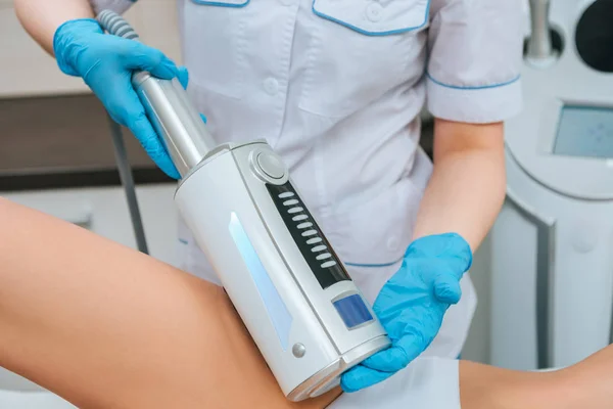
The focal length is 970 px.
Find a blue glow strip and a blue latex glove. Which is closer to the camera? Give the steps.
Blue glow strip: at (262, 282), depth ≈ 82.5 cm
Blue latex glove: at (116, 76), depth ≈ 97.6 cm
Comparison: 82.5 < 97.6
Closer to the camera: blue glow strip
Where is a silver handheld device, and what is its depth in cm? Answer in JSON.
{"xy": [261, 244], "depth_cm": 82.8}
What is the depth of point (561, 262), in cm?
129.6
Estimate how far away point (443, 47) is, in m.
1.038
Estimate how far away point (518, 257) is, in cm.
133.8
